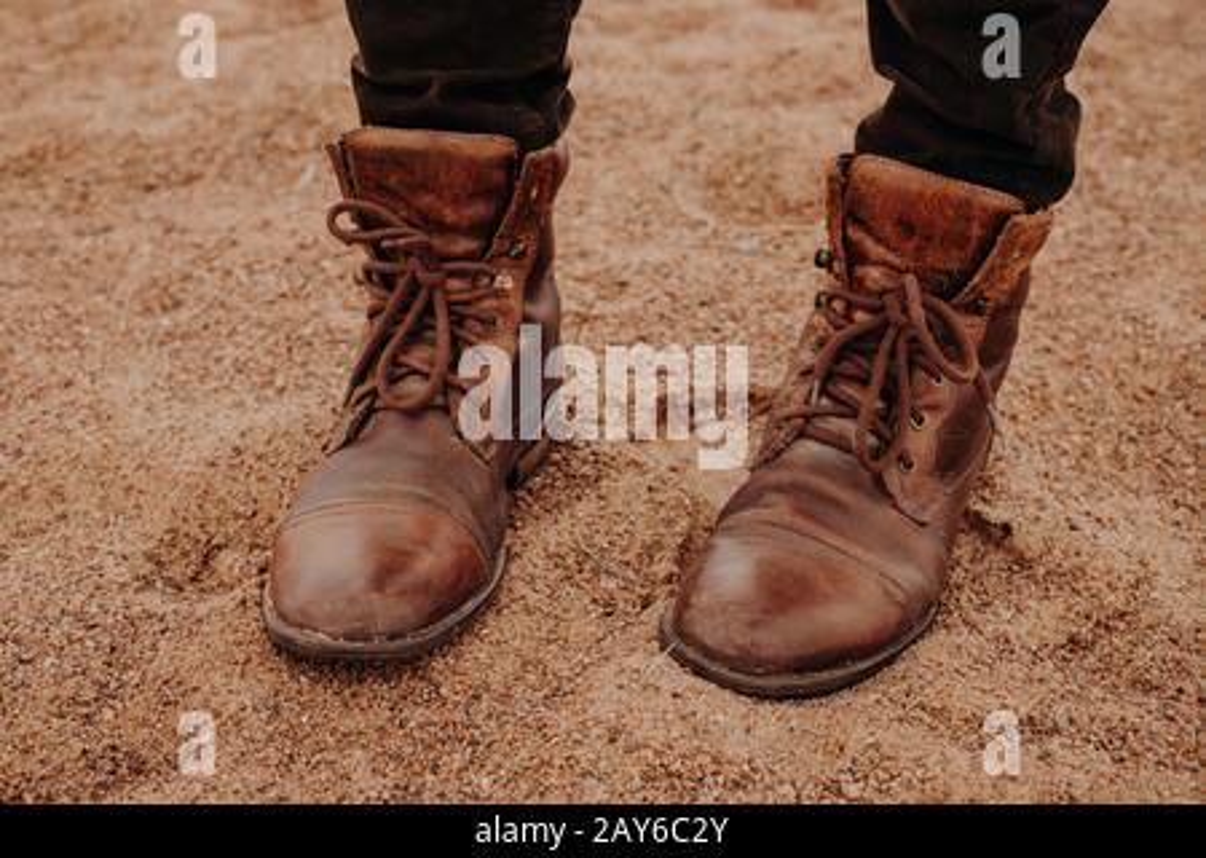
Input: How wide does the brown leather boot at (866, 441) measure? Give it in inches.
Output: 3.7 inches
Input: So how long's the boot toe cap at (786, 607)? Give it in inches.
Output: 4.1 inches
Input: How far away does the boot toe cap at (786, 607) sit from the point where this was shot? Give it in inches.
Output: 31.6 inches
